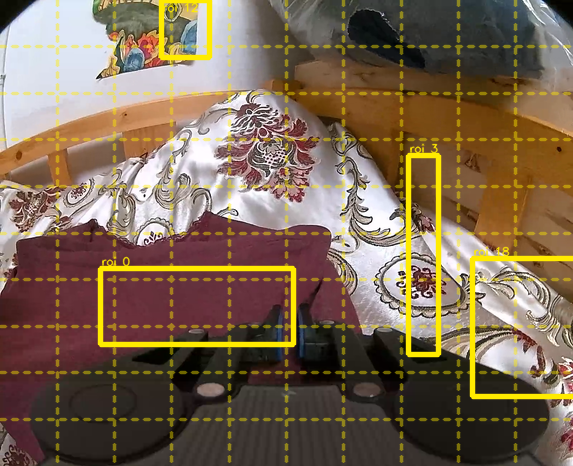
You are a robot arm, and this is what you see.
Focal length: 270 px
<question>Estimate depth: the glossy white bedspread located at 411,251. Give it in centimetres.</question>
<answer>21.4 centimetres</answer>
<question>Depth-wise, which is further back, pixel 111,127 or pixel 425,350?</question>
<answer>pixel 111,127</answer>
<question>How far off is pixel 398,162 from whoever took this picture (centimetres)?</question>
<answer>33.2 centimetres</answer>
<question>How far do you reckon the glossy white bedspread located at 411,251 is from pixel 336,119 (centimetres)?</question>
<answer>29.1 centimetres</answer>
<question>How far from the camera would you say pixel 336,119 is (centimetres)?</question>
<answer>40.3 centimetres</answer>
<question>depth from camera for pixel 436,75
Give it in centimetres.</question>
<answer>21.8 centimetres</answer>
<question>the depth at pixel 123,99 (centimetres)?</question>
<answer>43.5 centimetres</answer>
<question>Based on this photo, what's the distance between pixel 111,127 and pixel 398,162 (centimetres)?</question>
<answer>53.2 centimetres</answer>
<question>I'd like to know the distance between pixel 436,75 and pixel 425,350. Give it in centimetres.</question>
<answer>29.7 centimetres</answer>
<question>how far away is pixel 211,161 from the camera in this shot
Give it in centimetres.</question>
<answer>33.1 centimetres</answer>
